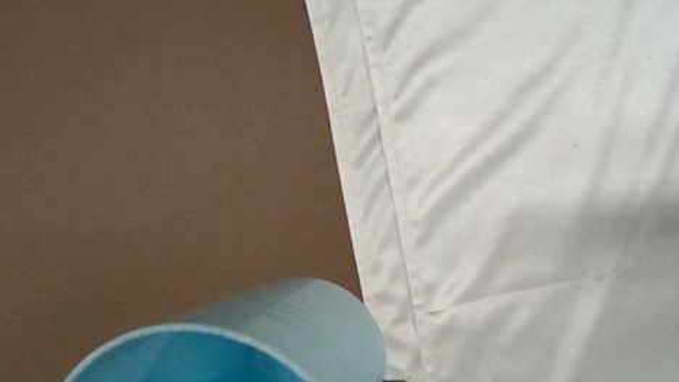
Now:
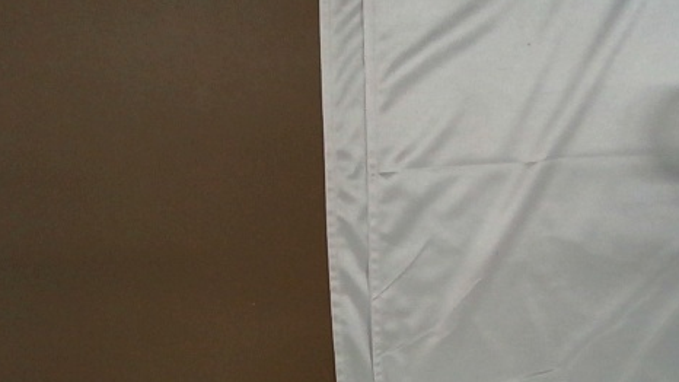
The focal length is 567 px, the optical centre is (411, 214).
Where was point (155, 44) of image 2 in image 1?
[167, 210]
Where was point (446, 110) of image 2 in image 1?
[493, 232]
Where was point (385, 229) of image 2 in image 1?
[444, 373]
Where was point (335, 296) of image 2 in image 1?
out of view
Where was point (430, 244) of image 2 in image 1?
out of view
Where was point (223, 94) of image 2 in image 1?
[245, 251]
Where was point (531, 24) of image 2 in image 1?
[574, 122]
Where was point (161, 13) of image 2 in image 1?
[168, 178]
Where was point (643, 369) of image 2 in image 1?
out of view
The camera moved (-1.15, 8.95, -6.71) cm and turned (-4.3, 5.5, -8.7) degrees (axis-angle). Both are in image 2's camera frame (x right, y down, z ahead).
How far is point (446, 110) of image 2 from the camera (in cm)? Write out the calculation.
Match in image 1: (493, 232)
Lens distortion: small
Without the rotation = (493, 232) rotated by (4.3, -5.5, 8.7) degrees = (438, 198)
Shift in y = 198 - 110 = 88 px
Pixels from centre = 198 - 214 = -16 px
Depth = (focal length * move down - pixels from centre * move ahead) / shift = (567 * 8.95 - (-16) * (-6.71)) / 88 = (5074.65 - 107.36) / 88 = 4967.29 / 88 = 56.4 cm
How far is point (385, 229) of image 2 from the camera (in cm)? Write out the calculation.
Match in image 1: (444, 373)
Lens distortion: small
Without the rotation = (444, 373) rotated by (4.3, -5.5, 8.7) degrees = (369, 327)
Shift in y = 327 - 229 = 98 px
Pixels from centre = 327 - 214 = 113 px
Depth = (focal length * move down - pixels from centre * move ahead) / shift = (567 * 8.95 - 113 * (-6.71)) / 98 = (5074.65 - (-758.23)) / 98 = 5832.88 / 98 = 59.5 cm
